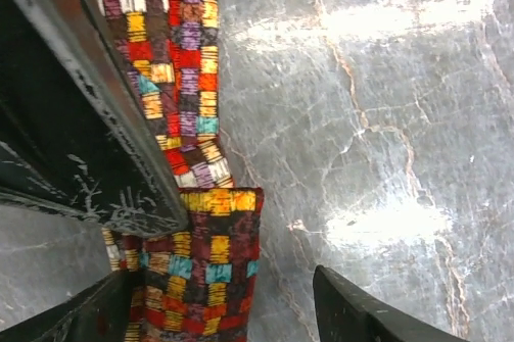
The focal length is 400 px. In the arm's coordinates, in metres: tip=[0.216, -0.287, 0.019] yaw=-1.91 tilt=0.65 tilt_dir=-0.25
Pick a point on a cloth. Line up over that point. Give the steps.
Cloth: pixel (192, 277)
Spot straight below the gripper: (222, 278)
Error right in the image ~ -0.007 m
Error up in the image ~ 0.010 m
Image right, in the arm's axes = (cos(yaw), sin(yaw)) = (cos(-1.91), sin(-1.91)) = (-0.333, -0.943)
Image up, in the arm's axes = (-sin(yaw), cos(yaw)) = (0.943, -0.333)
Move = error right * image right + error up * image up = -0.007 * (-0.333, -0.943) + 0.010 * (0.943, -0.333) = (0.012, 0.003) m
Goal = tip + move = (0.216, -0.287) + (0.012, 0.003) = (0.228, -0.284) m
Length of the move = sqrt(0.012**2 + 0.003**2) = 0.012 m
Already lined up (within 0.02 m)? 0.012 < 0.02, so yes
